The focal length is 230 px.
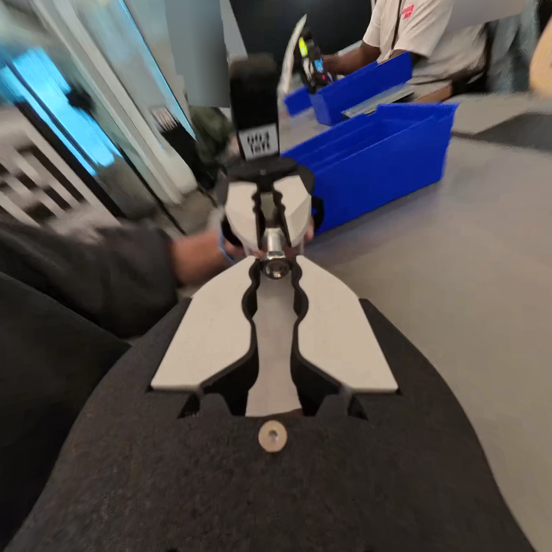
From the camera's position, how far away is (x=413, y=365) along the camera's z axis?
6.8cm

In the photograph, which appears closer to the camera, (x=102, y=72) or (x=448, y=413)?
(x=448, y=413)

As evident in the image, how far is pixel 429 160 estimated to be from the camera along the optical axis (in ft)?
1.13

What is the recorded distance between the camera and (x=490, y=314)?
0.20 metres

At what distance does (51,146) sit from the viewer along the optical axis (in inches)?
20.26

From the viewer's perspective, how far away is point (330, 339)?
0.250 ft

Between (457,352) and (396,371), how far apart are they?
0.17 metres

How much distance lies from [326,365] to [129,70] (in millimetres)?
5760

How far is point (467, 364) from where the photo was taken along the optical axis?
7.11 inches

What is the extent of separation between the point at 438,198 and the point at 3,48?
17.371 feet

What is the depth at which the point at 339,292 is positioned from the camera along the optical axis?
98 mm

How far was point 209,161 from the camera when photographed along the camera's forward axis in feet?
6.77

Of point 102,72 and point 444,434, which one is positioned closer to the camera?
point 444,434

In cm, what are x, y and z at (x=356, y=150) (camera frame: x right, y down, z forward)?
(17.4, -27.3, 50.2)

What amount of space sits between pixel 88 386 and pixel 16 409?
0.08m

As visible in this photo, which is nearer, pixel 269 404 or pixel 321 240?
pixel 269 404

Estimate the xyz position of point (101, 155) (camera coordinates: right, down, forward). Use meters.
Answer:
(-2.992, -2.068, 3.961)

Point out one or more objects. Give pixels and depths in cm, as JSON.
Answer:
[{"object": "seated person", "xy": [418, 38], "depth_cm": 84.6}, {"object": "nut", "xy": [274, 267], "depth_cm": 13.7}]
